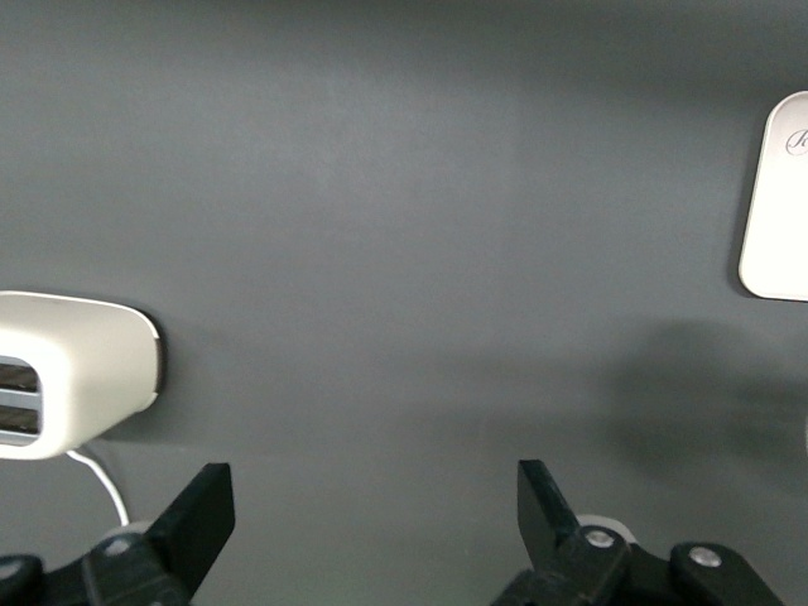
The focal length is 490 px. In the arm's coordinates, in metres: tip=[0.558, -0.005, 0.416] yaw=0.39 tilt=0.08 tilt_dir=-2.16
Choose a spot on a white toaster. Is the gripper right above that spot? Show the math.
White toaster: pixel (70, 373)
Where the gripper would land: (422, 314)
Offset right in the image ≈ -0.322 m
Offset up in the image ≈ -0.030 m
Image right, in the arm's axes = (cos(yaw), sin(yaw)) = (cos(0.39), sin(0.39)) = (0.925, 0.380)
Image up, in the arm's axes = (-sin(yaw), cos(yaw)) = (-0.380, 0.925)
Move = offset right × image right + offset up × image up = -0.322 × (0.925, 0.380) + (-0.030) × (-0.380, 0.925) = (-0.286, -0.150) m
New position = tip + move = (0.558, -0.005) + (-0.286, -0.150) = (0.272, -0.155) m
Distance to move = √((-0.286)² + (-0.150)²) = 0.323 m
Lined up (within 0.02 m)? 0.323 ≥ 0.02, so no
